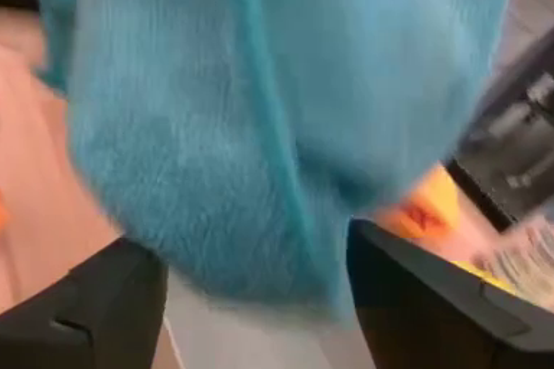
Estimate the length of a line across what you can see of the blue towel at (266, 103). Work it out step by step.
True size ≈ 8.3 cm
Edge pixels: (69, 103), (473, 103)
Size in pixels = 473 − 69 = 404 px
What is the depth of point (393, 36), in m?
0.09
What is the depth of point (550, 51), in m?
1.80
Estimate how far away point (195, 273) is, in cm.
8.9
